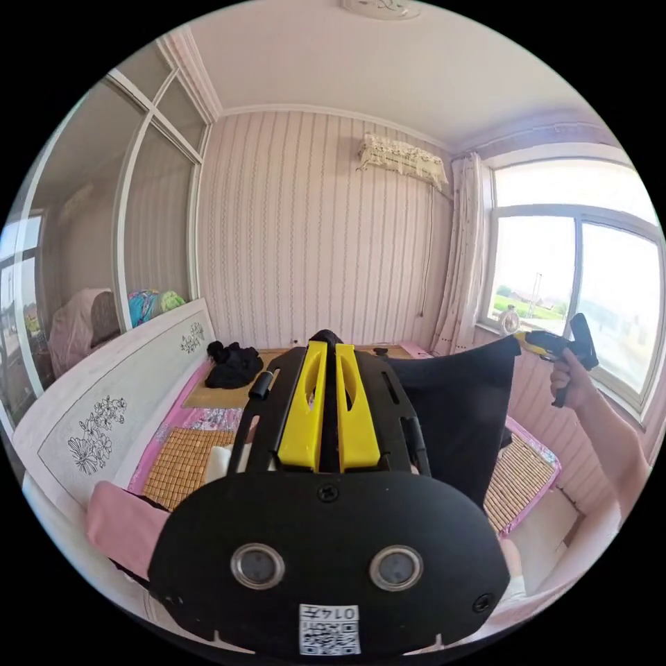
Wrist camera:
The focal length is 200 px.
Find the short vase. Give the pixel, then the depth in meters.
No short vase in view, so I can't say.
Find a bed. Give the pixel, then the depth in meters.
(180, 465), 0.7 m
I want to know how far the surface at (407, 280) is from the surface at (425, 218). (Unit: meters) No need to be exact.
The actual distance between the surface at (407, 280) and the surface at (425, 218) is close to 0.8 m.
